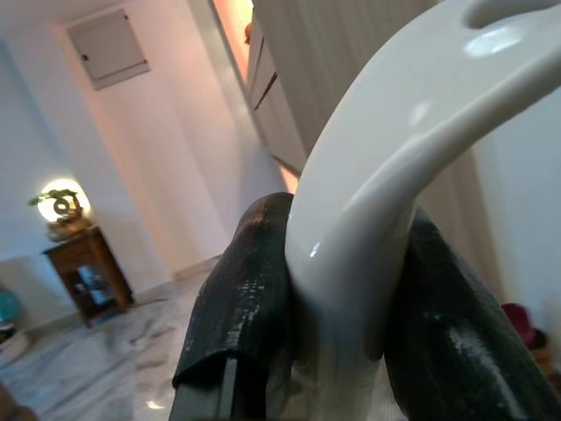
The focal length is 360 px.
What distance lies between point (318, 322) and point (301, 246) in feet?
0.047

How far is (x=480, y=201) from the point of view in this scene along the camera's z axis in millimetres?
1007

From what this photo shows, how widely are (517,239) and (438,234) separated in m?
1.032

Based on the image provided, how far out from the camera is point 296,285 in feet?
0.203

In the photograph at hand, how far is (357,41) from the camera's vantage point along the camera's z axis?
0.871 meters

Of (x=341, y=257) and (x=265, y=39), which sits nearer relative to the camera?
(x=341, y=257)

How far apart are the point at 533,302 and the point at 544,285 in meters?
0.096

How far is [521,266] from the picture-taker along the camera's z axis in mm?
942

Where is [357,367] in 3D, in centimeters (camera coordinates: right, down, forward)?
(1.6, 3.3, 7.2)

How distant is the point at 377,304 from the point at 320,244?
16mm

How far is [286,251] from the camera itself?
65 mm

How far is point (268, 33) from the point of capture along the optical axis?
0.853 meters

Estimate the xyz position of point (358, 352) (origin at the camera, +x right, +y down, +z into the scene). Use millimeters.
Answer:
(15, 28, 68)

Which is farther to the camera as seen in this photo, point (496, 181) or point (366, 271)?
point (496, 181)

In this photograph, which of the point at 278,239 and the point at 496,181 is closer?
the point at 278,239

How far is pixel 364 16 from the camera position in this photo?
0.859m

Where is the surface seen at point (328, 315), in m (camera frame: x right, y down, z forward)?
(0.008, 0.019, 0.061)

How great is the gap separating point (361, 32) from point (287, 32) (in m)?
0.183

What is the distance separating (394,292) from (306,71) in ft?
2.926

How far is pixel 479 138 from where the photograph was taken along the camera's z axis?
2.39 inches

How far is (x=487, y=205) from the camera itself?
3.261ft
